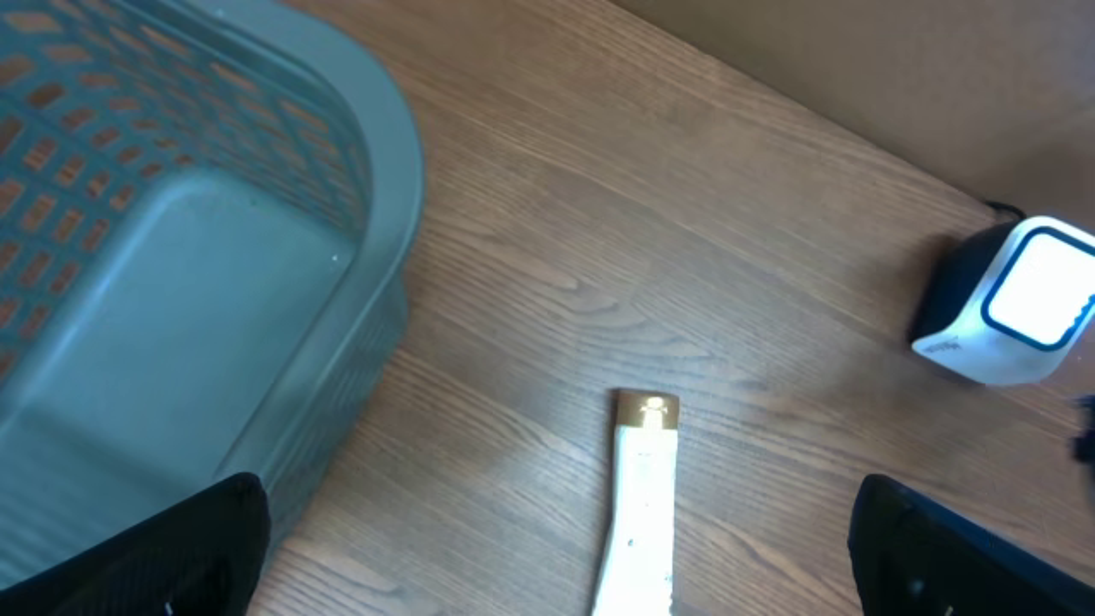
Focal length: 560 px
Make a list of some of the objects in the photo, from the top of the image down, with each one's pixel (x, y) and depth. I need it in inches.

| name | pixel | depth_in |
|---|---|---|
| blue-gray plastic basket | [211, 213] | 17.7 |
| white and black device | [1010, 302] | 16.8 |
| white tube with gold cap | [637, 565] | 16.5 |

